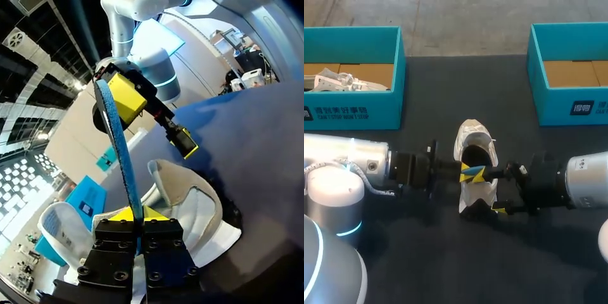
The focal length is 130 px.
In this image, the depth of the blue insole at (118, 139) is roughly 7.4 centimeters.
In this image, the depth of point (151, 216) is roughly 9.2 centimeters.
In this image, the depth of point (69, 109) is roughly 192.5 centimeters.
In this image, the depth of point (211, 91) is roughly 215.9 centimeters.
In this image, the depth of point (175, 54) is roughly 188.5 centimeters.
